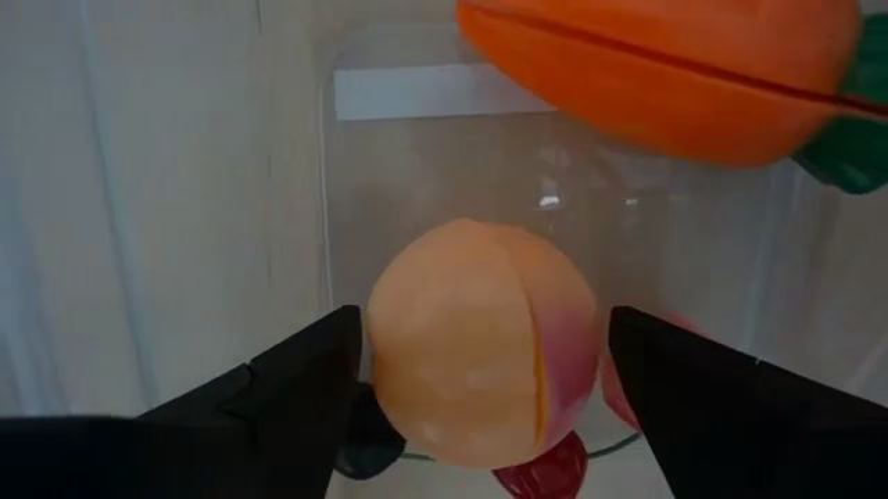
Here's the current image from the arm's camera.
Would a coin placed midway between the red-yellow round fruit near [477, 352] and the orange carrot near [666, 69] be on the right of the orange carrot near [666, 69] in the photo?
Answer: No
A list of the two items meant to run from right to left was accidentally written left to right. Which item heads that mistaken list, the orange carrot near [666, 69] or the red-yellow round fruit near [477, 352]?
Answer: The red-yellow round fruit
